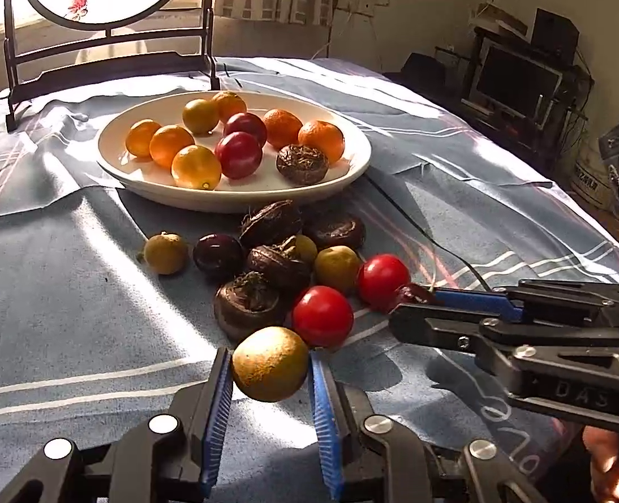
does pixel (0, 257) sit closer to the lens than pixel (400, 110) does
(yes/no)
yes
How far back from the lens is pixel (537, 288)?
15.8 centimetres
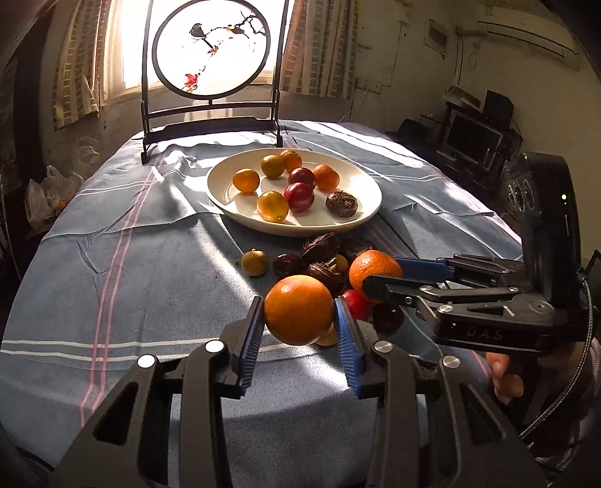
does pixel (210, 292) sit closer to the lens than pixel (259, 172) does
(yes/no)
yes
How far back from the lens is pixel (286, 207)?
26.5 centimetres
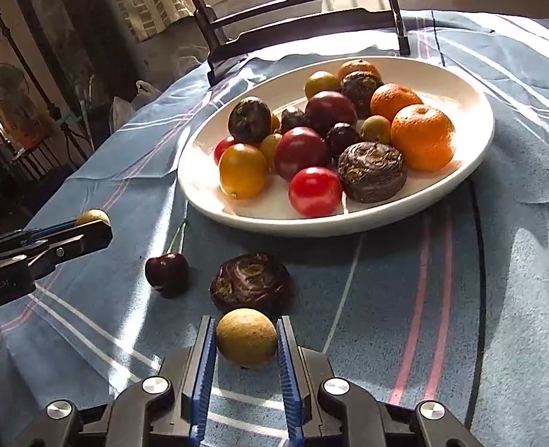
does pixel (6, 78) sit closer to the lens than pixel (222, 439) does
(yes/no)
no
How far back from the lens is pixel (212, 393)?
14.0 centimetres
